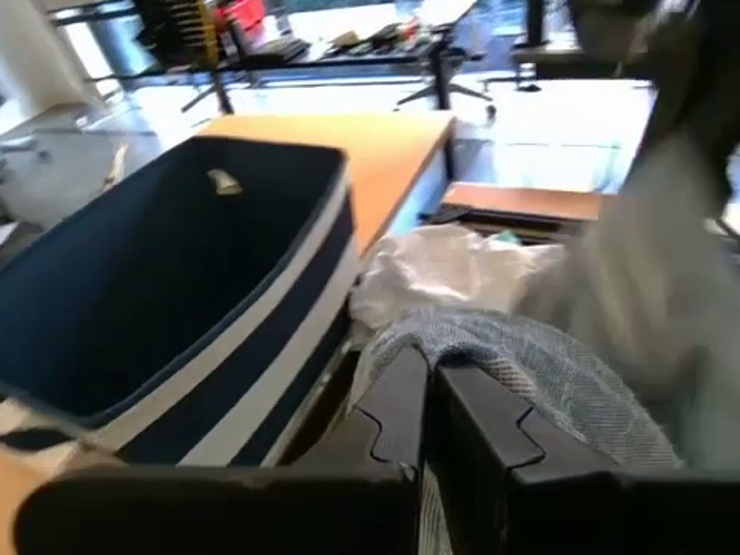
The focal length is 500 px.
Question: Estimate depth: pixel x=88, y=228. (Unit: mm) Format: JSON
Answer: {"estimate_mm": 577}

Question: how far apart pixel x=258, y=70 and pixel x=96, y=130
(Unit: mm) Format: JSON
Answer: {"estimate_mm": 2173}

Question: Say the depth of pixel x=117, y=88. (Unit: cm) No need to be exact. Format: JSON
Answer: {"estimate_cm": 381}

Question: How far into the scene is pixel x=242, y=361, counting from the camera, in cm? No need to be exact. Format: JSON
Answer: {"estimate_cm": 44}

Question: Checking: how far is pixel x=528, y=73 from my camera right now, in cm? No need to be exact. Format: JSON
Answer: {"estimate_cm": 104}

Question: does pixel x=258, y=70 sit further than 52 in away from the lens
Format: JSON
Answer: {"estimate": true}

